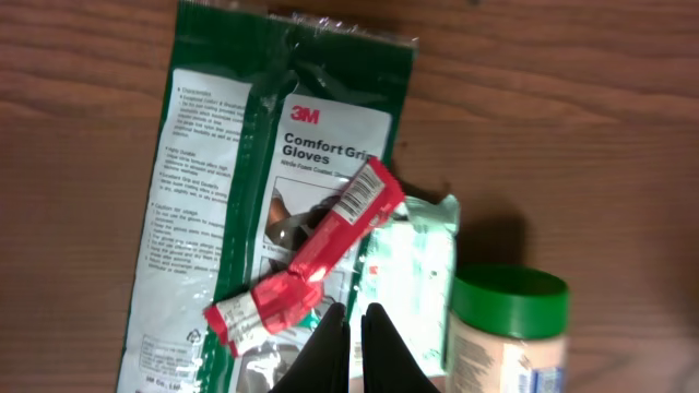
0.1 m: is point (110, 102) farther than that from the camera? Yes
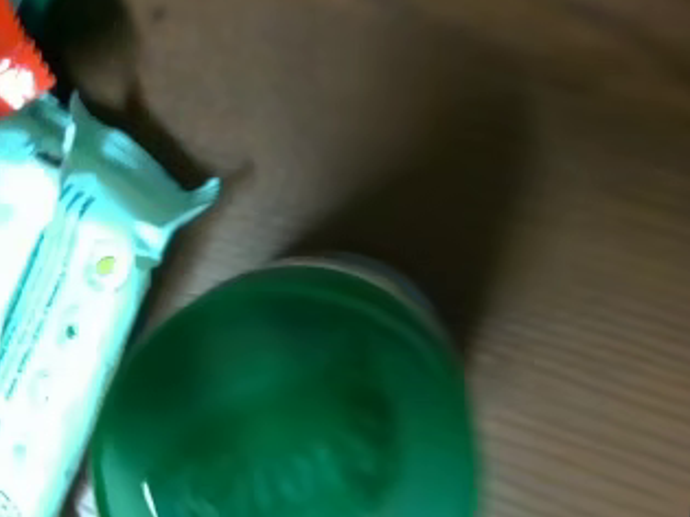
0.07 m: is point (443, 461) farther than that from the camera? Yes
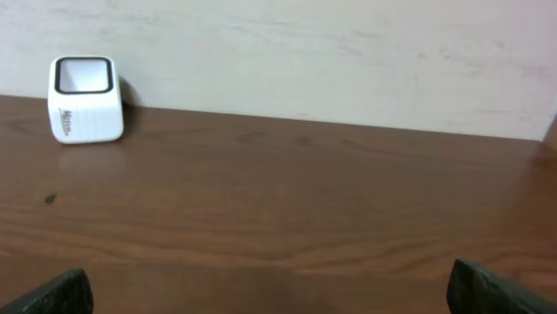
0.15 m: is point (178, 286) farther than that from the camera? Yes
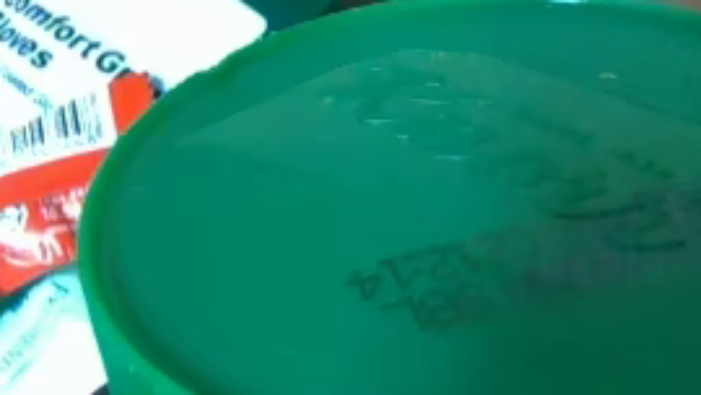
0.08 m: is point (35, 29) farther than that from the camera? Yes
